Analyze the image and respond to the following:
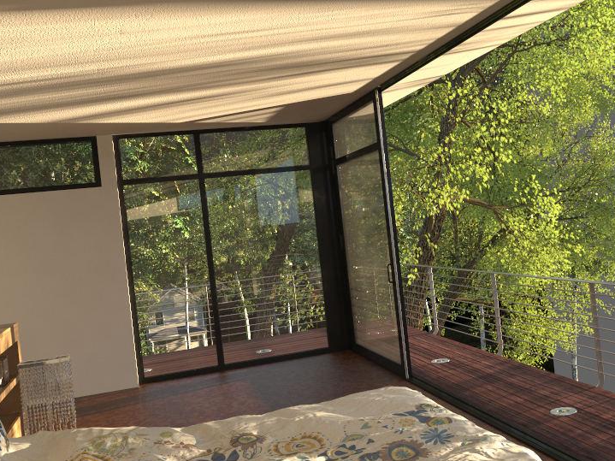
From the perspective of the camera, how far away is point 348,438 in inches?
117

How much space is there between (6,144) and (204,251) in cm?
209

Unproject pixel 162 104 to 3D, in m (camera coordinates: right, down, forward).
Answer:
(-0.84, -0.74, 4.60)

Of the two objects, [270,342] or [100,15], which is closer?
[100,15]

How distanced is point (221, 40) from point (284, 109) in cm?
308

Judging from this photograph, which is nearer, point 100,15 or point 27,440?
point 100,15

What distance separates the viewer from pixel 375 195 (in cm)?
672

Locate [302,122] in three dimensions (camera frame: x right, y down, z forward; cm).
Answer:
(-5, -114, 803)

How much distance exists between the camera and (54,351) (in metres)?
7.57

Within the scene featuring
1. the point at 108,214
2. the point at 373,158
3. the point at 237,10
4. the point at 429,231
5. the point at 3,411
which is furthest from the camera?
the point at 429,231

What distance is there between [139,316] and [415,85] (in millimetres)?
3556

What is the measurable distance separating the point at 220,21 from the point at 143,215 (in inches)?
201

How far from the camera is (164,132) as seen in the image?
7889 millimetres

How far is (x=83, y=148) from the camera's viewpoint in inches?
304

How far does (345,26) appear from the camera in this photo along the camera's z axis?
3556 mm

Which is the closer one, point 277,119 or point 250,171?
point 277,119

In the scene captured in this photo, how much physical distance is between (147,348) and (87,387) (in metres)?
0.64

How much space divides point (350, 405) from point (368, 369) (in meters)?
3.70

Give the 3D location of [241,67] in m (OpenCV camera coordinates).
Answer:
(-0.34, -0.85, 4.01)

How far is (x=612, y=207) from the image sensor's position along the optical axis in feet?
54.5

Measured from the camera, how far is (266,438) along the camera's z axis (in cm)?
305

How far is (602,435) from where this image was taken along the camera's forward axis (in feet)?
13.9

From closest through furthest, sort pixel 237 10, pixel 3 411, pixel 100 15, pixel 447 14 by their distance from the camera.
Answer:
1. pixel 100 15
2. pixel 237 10
3. pixel 447 14
4. pixel 3 411
